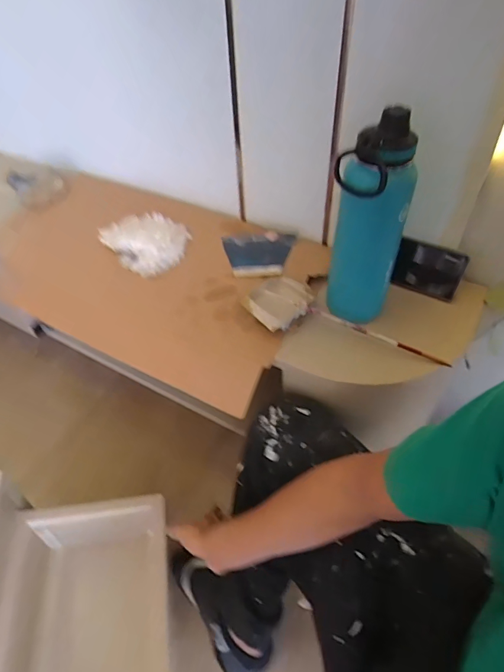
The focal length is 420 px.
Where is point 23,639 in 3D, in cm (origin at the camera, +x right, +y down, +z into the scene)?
(-39.4, 52.4, 72.0)

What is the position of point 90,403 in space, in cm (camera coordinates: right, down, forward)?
(-42.6, 17.7, 110.4)

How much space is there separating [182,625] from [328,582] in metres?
0.465

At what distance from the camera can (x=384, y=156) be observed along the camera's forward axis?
1.536ft

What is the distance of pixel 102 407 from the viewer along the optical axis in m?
1.101

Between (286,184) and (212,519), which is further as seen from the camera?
(286,184)

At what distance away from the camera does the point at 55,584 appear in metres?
0.795

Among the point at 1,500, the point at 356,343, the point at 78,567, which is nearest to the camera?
the point at 356,343

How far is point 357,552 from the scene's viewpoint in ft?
1.730

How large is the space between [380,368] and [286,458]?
7.19 inches

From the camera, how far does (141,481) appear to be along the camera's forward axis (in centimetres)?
103.4

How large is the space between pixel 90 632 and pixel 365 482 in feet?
2.121

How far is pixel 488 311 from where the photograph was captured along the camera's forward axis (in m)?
0.698

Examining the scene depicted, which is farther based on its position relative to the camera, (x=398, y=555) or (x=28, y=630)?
(x=28, y=630)

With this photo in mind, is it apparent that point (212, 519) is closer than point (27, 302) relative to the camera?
Yes

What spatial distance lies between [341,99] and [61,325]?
0.574 meters

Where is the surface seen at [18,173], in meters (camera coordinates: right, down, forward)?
(-0.546, -0.380, 0.974)

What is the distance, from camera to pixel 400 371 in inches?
23.24

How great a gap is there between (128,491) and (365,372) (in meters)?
0.720

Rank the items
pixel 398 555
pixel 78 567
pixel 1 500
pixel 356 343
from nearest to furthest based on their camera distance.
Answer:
pixel 398 555, pixel 356 343, pixel 1 500, pixel 78 567

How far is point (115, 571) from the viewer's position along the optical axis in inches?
33.09

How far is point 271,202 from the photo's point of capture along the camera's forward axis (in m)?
0.818

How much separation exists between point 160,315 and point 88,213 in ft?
0.984
